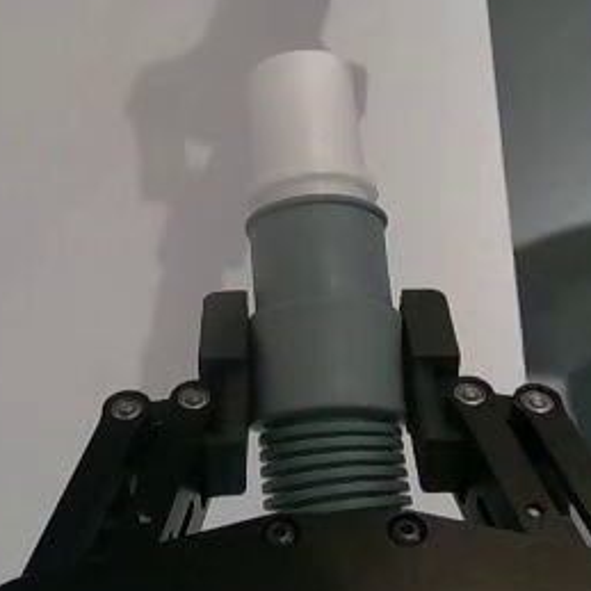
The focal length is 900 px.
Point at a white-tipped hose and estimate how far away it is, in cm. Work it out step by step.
Pixel: (302, 92)
Edges: (253, 132), (357, 124)
Size in pixels = sqrt((357 - 253)^2 + (132 - 124)^2) = 104 px
Physical size ≈ 2.2 cm
Distance = focal length * physical size / size in pixels = 900 * 2.2 / 104 = 19.0 cm
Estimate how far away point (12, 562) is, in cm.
30.5
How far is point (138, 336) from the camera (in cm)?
32.8
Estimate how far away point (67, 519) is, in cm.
14.2
